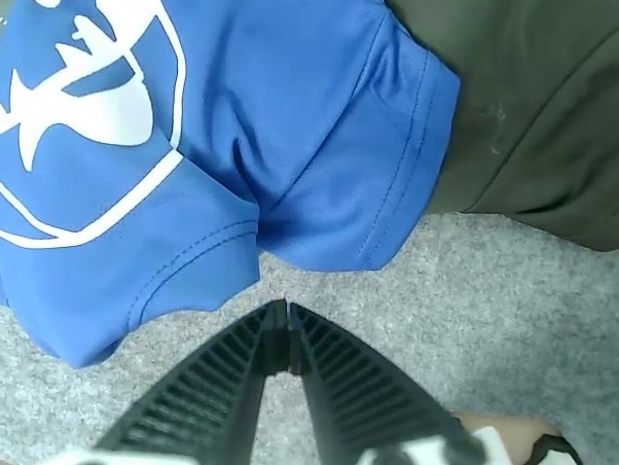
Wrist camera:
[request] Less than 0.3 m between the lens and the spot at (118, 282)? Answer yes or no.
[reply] yes
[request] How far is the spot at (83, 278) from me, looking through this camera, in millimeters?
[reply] I'd estimate 174 mm.
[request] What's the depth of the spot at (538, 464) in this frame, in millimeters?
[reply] It's about 233 mm away.
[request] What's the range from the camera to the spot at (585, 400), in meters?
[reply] It's about 0.229 m away.
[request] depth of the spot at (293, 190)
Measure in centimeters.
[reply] It's roughly 20.7 cm from the lens.
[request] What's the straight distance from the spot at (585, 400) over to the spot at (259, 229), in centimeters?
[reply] Somewhere around 18.1 cm.
